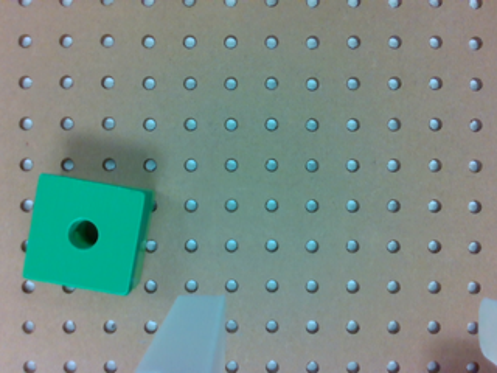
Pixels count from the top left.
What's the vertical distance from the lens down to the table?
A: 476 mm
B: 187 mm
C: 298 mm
C
